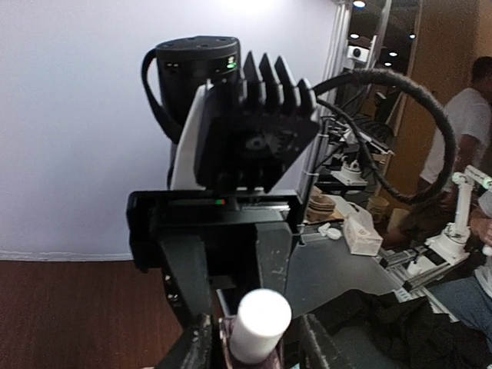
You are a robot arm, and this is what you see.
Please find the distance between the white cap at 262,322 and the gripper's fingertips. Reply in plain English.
From the fingertips, the distance to the white cap at 262,322 comes to 3.4 cm.
